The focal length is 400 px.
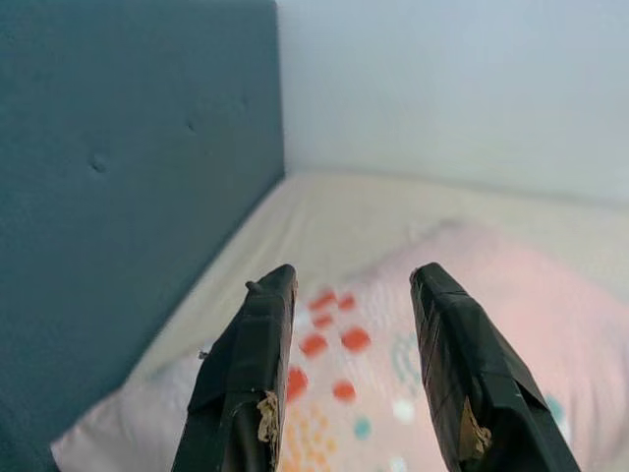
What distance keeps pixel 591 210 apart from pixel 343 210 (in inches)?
23.17

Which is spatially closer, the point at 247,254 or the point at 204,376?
the point at 204,376

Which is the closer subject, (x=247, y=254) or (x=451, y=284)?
(x=451, y=284)

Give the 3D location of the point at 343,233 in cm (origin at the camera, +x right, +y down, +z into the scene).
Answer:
(6.2, 0.7, 87.8)

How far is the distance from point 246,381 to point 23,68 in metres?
0.47

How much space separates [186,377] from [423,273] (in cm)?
36.1

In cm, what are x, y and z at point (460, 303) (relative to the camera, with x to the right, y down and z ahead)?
(3.0, 1.5, 8.3)

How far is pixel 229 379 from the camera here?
66 mm

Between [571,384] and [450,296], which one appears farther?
[571,384]

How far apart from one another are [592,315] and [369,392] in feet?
0.93

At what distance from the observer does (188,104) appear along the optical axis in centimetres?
66.6

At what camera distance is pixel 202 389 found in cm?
6.6

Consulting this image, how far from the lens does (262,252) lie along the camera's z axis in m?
0.84

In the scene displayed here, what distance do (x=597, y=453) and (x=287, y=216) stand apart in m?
0.70

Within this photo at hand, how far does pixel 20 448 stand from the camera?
455 mm

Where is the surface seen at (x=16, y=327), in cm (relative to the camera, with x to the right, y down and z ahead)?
(-31.9, 10.4, 42.5)

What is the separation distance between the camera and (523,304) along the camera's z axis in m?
0.45

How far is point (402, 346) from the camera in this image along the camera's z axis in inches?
15.73

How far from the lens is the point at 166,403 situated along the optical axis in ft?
1.25

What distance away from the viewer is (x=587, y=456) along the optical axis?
0.35m

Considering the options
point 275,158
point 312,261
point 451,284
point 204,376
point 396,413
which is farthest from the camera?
point 275,158

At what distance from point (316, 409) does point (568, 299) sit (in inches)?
12.79

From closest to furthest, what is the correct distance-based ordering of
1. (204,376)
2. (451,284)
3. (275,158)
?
1. (204,376)
2. (451,284)
3. (275,158)
